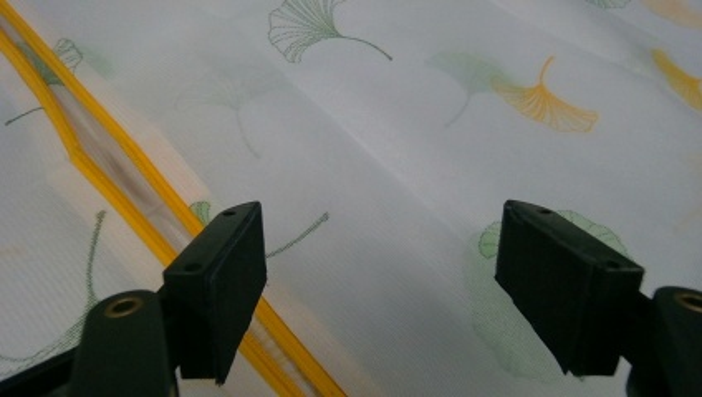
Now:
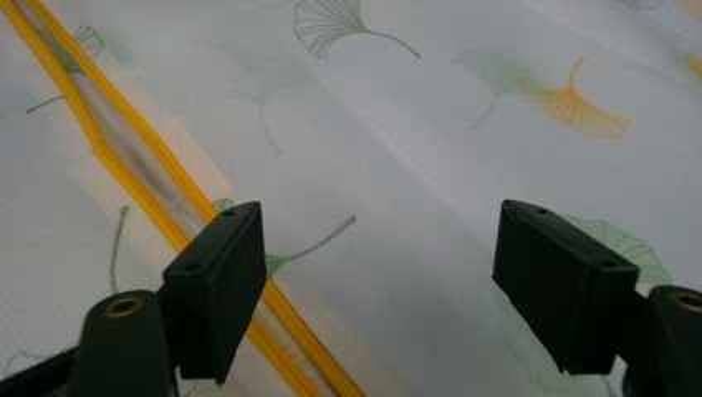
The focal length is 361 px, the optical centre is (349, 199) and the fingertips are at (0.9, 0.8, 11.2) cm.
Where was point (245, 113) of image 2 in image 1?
[222, 118]
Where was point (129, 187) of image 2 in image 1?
[107, 193]
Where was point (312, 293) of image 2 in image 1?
[287, 290]
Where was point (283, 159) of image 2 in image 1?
[260, 162]
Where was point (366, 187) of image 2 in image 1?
[339, 186]
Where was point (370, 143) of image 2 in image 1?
[343, 143]
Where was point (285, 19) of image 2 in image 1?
[259, 26]
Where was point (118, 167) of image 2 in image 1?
[95, 174]
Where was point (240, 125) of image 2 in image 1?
[216, 130]
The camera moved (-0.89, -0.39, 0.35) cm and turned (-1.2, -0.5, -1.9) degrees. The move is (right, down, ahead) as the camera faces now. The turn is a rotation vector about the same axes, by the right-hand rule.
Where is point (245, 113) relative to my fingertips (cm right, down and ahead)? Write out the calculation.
Same point in image 1: (222, 118)
Lens distortion: small
Without the rotation = (222, 118) rotated by (1.2, 0.5, 1.9) degrees = (228, 106)
Shift in x = 228 - 245 = -17 px
Pixels from centre = 228 - 349 = -121 px
Depth = (focal length · move right - pixels from centre · move ahead) / shift = (361 · (-0.89) - (-121) · 0.35) / (-17) = (-321.29 - (-42.35)) / (-17) = -278.94 / (-17) = 16.4 cm
Right of the camera = (x - centre x) · depth / focal length = (245 - 349) · 16.4 / 361 = -4.7 cm
Down from the camera = (y - centre y) · depth / focal length = (113 - 199) · 16.4 / 361 = -3.9 cm
Offset = (right, down, depth) - fingertips = (-4.7, -3.9, 16.4) - (0.9, 0.8, 11.2) = (-5.6, -4.7, 5.2) cm
Between the fingers? no
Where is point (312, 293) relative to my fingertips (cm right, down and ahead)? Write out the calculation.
Same point in image 1: (287, 290)
Lens distortion: small
Without the rotation = (287, 290) rotated by (1.2, 0.5, 1.9) degrees = (288, 280)
Shift in x = 288 - 312 = -24 px
Pixels from centre = 288 - 349 = -61 px
Depth = (focal length · move right - pixels from centre · move ahead) / shift = (361 · (-0.89) - (-61) · 0.35) / (-24) = (-321.29 - (-21.35)) / (-24) = -299.94 / (-24) = 12.5 cm
Right of the camera = (x - centre x) · depth / focal length = (312 - 349) · 12.5 / 361 = -1.3 cm
Down from the camera = (y - centre y) · depth / focal length = (293 - 199) · 12.5 / 361 = 3.3 cm
Offset = (right, down, depth) - fingertips = (-1.3, 3.3, 12.5) - (0.9, 0.8, 11.2) = (-2.2, 2.5, 1.3) cm
Between the fingers? no
